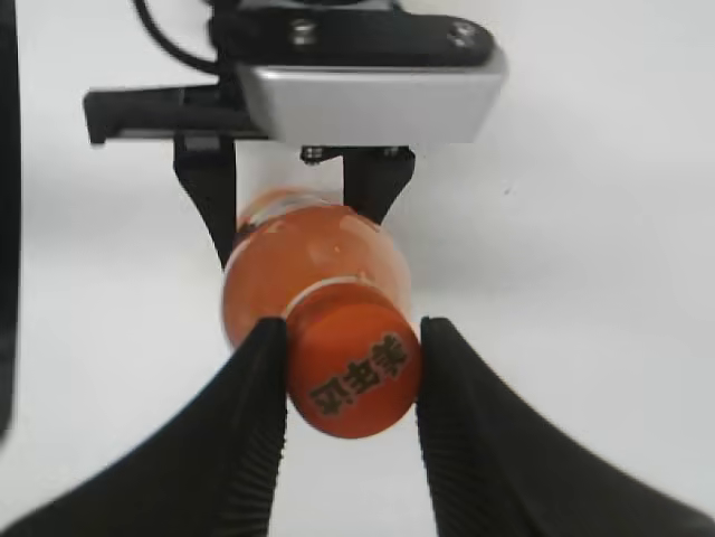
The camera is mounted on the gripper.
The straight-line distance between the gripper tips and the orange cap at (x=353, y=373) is 1.1 cm.
